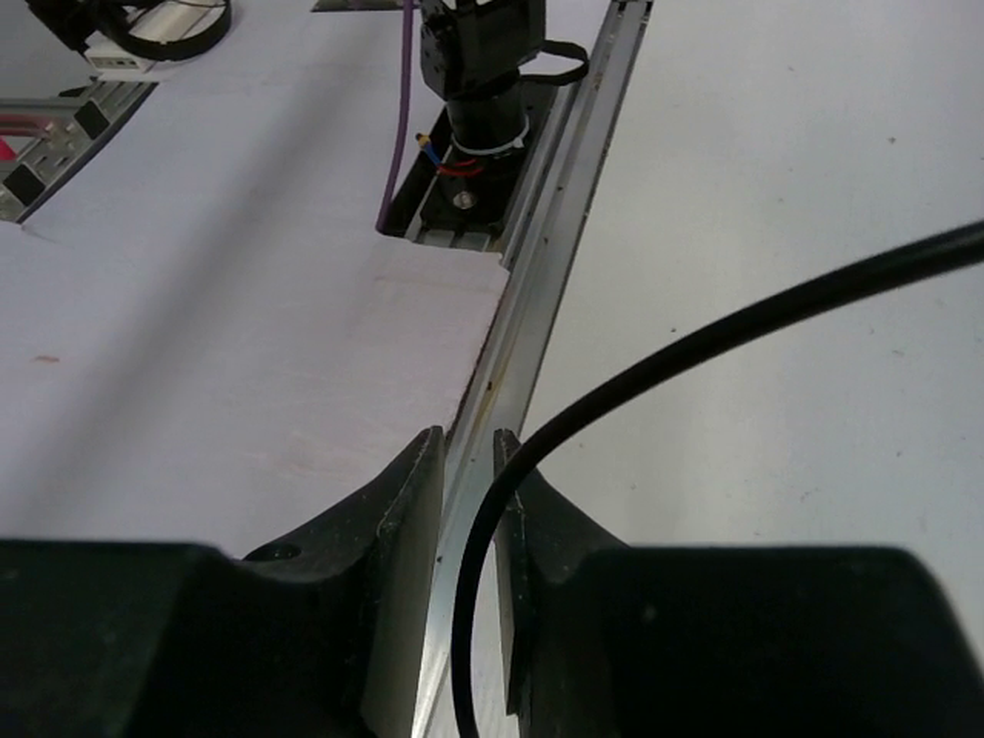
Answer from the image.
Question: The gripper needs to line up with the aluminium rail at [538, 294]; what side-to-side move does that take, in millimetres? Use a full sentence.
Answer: The left/right displacement of the aluminium rail at [538, 294] relative to the tool tip is 37 millimetres to the right.

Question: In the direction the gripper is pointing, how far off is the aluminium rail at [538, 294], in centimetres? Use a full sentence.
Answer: The approach depth from the fingertips to the aluminium rail at [538, 294] is about 23.2 centimetres.

